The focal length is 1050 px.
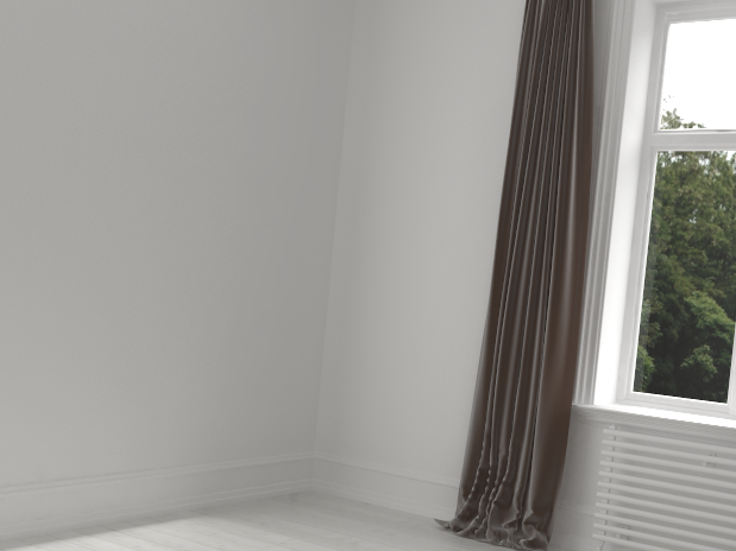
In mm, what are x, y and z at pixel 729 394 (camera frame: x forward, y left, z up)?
(4919, -1654, -551)

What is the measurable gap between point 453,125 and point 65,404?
94.8 inches

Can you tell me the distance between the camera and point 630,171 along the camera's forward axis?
5.11 metres

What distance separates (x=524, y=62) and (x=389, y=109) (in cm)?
83

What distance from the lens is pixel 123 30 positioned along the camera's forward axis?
14.5 feet

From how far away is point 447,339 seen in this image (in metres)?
5.35

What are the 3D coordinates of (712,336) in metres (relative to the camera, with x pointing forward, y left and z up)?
(5.00, -1.60, -0.29)

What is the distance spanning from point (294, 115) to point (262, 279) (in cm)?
86

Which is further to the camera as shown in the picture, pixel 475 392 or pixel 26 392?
pixel 475 392

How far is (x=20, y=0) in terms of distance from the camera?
3986 mm

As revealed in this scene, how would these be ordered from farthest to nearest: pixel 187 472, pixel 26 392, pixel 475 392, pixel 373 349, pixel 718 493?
pixel 373 349, pixel 475 392, pixel 187 472, pixel 718 493, pixel 26 392

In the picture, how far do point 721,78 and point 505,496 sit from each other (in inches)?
86.3

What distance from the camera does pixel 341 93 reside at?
5759mm

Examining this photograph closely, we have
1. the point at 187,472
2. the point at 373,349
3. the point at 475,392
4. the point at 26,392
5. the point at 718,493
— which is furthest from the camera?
the point at 373,349

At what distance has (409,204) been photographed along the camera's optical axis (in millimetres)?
5531

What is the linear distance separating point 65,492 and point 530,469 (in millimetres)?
2120

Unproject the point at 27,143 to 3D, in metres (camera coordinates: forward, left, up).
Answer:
(4.05, 1.32, 0.51)

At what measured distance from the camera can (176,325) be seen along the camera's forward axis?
4.79 meters

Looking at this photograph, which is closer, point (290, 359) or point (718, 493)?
point (718, 493)

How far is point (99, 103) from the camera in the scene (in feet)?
14.2

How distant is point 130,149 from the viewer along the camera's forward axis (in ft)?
14.7

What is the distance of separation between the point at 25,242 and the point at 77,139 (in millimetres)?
492

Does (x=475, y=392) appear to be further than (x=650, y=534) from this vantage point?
Yes
